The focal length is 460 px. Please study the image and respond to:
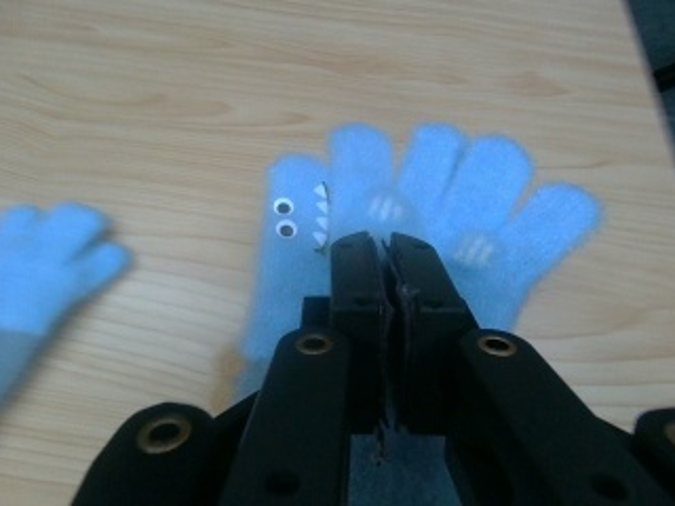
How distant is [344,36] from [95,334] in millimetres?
254

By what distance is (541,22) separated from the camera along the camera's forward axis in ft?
1.15

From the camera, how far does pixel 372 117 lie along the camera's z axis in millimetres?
283

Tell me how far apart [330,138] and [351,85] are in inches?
2.02

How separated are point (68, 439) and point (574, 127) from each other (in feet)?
1.04

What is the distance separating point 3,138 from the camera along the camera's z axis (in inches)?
10.21

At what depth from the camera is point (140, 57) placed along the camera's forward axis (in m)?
0.30

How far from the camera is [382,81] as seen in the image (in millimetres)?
302

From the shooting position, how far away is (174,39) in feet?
1.04

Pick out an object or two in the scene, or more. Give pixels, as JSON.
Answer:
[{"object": "light blue glove", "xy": [435, 201]}]

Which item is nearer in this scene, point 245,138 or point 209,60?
point 245,138

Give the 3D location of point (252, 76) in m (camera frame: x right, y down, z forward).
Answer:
(-0.056, -0.115, 0.298)

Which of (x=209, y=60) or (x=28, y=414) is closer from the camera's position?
(x=28, y=414)

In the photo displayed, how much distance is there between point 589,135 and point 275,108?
19.6 centimetres

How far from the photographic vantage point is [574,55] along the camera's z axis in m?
0.33

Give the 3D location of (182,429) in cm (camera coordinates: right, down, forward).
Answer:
(-2.0, 2.2, 5.8)

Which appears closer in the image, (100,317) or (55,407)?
(55,407)

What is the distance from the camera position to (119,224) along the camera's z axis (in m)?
0.23
